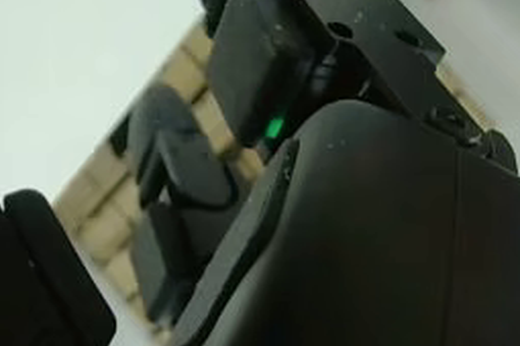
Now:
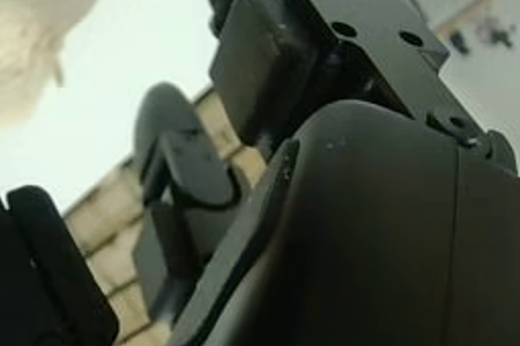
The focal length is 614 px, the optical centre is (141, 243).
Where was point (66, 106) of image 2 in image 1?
[36, 38]
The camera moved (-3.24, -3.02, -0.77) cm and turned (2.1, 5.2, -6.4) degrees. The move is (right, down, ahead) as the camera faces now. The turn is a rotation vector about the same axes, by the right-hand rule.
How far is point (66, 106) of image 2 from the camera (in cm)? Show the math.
In image 1: (36, 38)
Lens distortion: small
Corrected for the turn = (36, 38) rotated by (-2.1, -5.2, 6.4) degrees = (2, 46)
Parallax in x = 2 - 66 = -64 px
Pixels from centre = 2 - 141 = -139 px
Depth = (focal length * move right - pixels from centre * move ahead) / parallax = (614 * (-3.24) - (-139) * (-0.77)) / (-64) = (-1989.36 - 107.03) / (-64) = -2096.39 / (-64) = 32.8 cm
